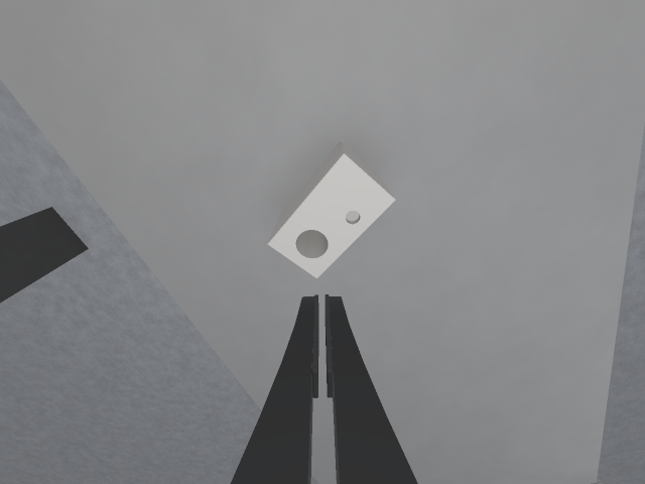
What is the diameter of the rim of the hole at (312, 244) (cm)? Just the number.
3

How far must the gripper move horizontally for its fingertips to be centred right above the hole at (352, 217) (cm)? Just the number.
2

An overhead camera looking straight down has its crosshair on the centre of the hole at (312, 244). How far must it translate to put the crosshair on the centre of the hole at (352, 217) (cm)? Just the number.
4

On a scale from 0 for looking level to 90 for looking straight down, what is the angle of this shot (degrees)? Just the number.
63

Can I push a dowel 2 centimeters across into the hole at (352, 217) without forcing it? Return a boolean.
False

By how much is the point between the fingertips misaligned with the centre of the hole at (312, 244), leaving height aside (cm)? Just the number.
3

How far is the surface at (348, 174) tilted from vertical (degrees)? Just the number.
90

